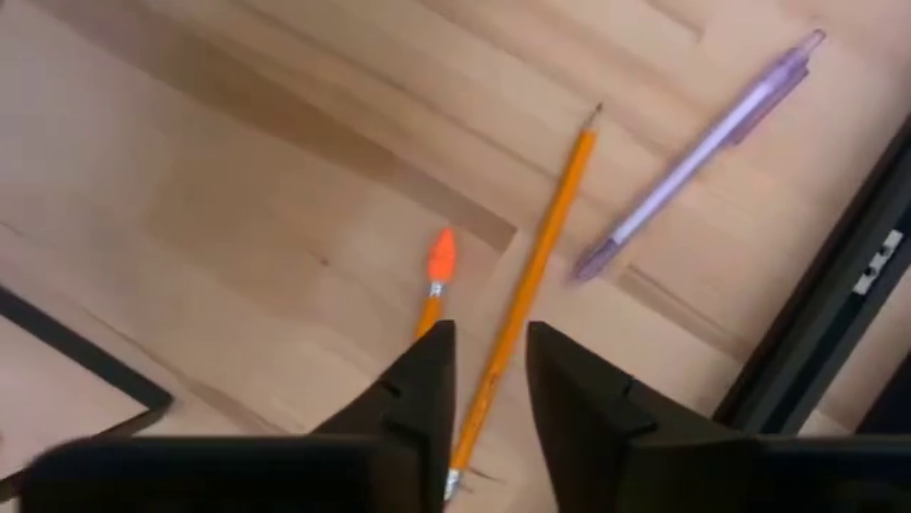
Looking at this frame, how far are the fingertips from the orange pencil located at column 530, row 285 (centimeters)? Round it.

10 centimeters

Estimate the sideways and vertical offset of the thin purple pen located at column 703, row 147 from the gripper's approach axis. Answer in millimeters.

right by 101 millimeters and up by 30 millimeters

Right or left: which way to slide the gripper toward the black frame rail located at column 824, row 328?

right

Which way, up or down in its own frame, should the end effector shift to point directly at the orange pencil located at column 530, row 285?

down

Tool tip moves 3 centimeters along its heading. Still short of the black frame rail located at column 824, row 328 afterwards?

yes

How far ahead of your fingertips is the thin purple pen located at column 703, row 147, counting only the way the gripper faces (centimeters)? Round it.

11 centimeters

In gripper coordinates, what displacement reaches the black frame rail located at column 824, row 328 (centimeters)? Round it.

right by 14 centimeters, down by 4 centimeters and forward by 7 centimeters

